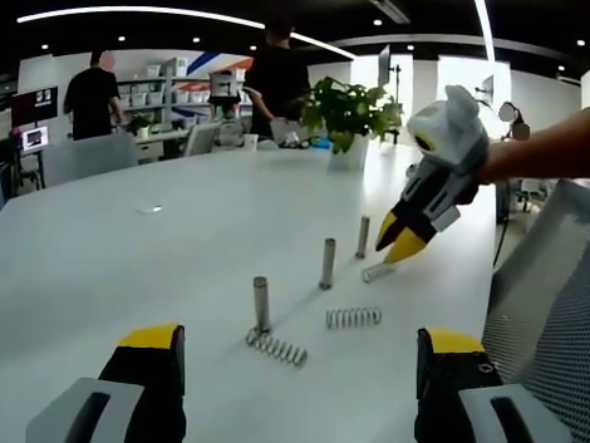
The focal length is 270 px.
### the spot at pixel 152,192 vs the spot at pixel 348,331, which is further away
spot at pixel 152,192

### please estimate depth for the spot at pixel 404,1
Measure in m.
2.97

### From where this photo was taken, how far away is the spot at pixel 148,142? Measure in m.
2.45

